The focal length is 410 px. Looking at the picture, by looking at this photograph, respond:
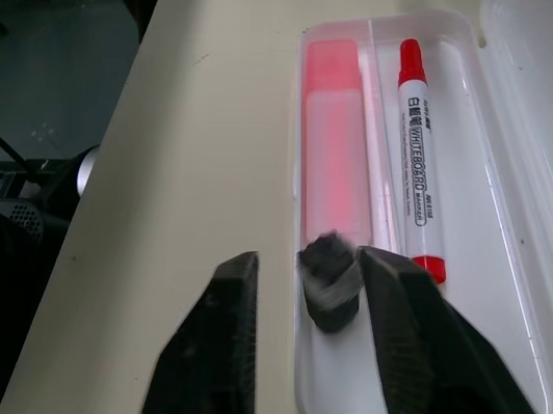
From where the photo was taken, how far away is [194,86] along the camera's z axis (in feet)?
0.85

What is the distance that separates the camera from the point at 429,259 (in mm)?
150

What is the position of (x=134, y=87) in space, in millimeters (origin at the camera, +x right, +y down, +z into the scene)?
(-92, -78, 265)

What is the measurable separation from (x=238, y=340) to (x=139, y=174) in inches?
7.15

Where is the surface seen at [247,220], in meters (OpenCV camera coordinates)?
(-0.014, 0.007, 0.205)

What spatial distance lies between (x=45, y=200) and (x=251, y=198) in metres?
0.20

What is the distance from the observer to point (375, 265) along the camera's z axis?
0.09 metres

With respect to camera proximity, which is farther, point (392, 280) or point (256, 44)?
point (256, 44)

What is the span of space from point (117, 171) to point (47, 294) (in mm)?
75

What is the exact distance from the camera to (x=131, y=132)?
246mm

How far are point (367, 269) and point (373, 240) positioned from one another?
7.7cm

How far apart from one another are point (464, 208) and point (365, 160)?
0.05 meters

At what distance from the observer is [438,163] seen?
0.628 feet

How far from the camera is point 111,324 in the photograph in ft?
0.61

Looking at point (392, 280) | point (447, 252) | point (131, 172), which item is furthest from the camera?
point (131, 172)

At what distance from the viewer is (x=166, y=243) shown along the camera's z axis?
0.670 feet

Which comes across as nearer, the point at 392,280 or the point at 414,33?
the point at 392,280

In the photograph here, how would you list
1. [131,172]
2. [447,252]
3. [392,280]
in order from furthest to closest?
1. [131,172]
2. [447,252]
3. [392,280]

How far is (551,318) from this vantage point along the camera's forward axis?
0.483 feet

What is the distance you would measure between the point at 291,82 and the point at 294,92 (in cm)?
1.1

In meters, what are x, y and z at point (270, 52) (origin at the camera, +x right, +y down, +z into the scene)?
(-0.004, -0.099, 0.265)

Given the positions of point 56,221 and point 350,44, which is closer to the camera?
point 350,44

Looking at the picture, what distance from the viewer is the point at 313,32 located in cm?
23.8
